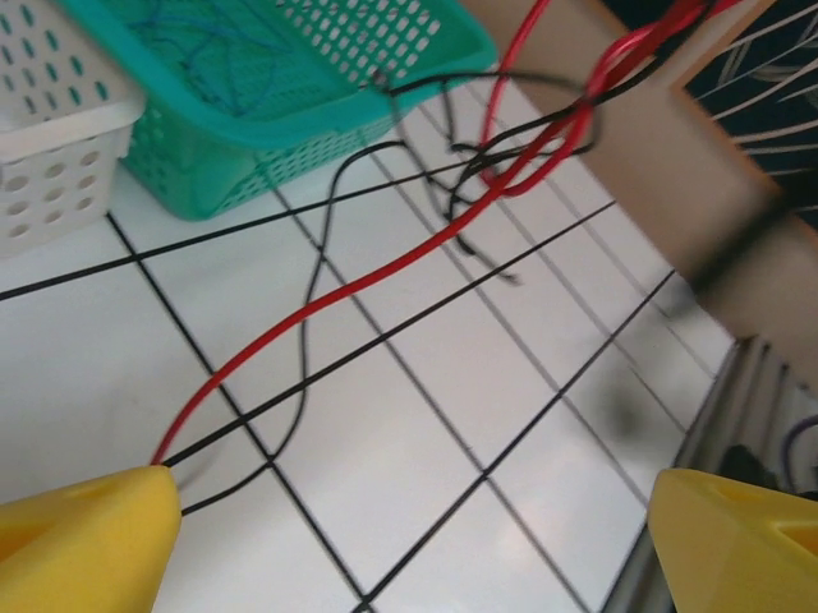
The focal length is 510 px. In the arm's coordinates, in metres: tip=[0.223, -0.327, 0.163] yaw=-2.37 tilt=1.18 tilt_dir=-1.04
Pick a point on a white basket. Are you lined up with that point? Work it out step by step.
White basket: at (60, 147)
Where the gripper would land if lowered vertically: (219, 595)
Gap right in the image ≈ -0.102 m
Gap up in the image ≈ 0.122 m
Image right, in the arm's axes = (cos(yaw), sin(yaw)) = (cos(-2.37), sin(-2.37)) = (-0.717, -0.697)
Image up, in the arm's axes = (-sin(yaw), cos(yaw)) = (0.697, -0.717)
Move = gap right × image right + gap up × image up = -0.102 × (-0.717, -0.697) + 0.122 × (0.697, -0.717) = (0.158, -0.016) m
Goal = tip + move = (0.223, -0.327) + (0.158, -0.016) = (0.381, -0.343) m
Distance to move = √(0.158² + (-0.016)²) = 0.159 m
Lined up (within 0.02 m)? 0.159 ≥ 0.02, so no
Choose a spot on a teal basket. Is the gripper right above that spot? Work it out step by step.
Teal basket: at (260, 96)
Where the gripper would land if lowered vertically: (219, 595)
Gap right in the image ≈ -0.045 m (measured in the arm's xy plane; from this camera angle, the point appears right of the landing spot)
Gap up in the image ≈ 0.306 m
Image right, in the arm's axes = (cos(yaw), sin(yaw)) = (cos(-2.37), sin(-2.37)) = (-0.717, -0.697)
Image up, in the arm's axes = (-sin(yaw), cos(yaw)) = (0.697, -0.717)
Move = gap right × image right + gap up × image up = -0.045 × (-0.717, -0.697) + 0.306 × (0.697, -0.717) = (0.246, -0.188) m
Goal = tip + move = (0.223, -0.327) + (0.246, -0.188) = (0.469, -0.515) m
Distance to move = √(0.246² + (-0.188)²) = 0.310 m
Lined up (within 0.02 m)? 0.310 ≥ 0.02, so no
